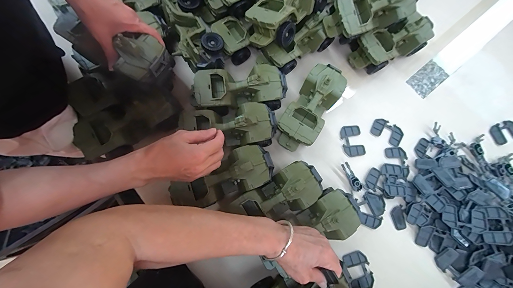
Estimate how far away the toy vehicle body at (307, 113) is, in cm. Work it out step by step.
Edges: (335, 67), (285, 148)
Physical span ~ 20.1 cm
Apparent span = sqrt((335 - 285)**2 + (148 - 67)**2) = 95 px
Focal length ~ 230 px
Depth = focal length * physical span / apparent span = 230 * 20.1 / 95 = 48.7 cm
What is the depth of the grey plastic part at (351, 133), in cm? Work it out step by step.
Edges: (348, 125), (355, 156)
Physical span ~ 7.1 cm
Apparent span = sqrt((355 - 348)**2 + (156 - 125)**2) = 32 px
Depth = focal length * physical span / apparent span = 230 * 7.1 / 32 = 51.0 cm
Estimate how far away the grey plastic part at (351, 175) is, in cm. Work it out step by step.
Edges: (342, 164), (359, 191)
Physical span ~ 6.7 cm
Apparent span = sqrt((359 - 342)**2 + (191 - 164)**2) = 32 px
Depth = focal length * physical span / apparent span = 230 * 6.7 / 32 = 48.2 cm
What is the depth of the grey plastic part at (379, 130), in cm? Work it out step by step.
Edges: (372, 123), (401, 139)
Physical span ~ 7.5 cm
Apparent span = sqrt((401 - 372)**2 + (139 - 123)**2) = 33 px
Depth = focal length * physical span / apparent span = 230 * 7.5 / 33 = 52.3 cm
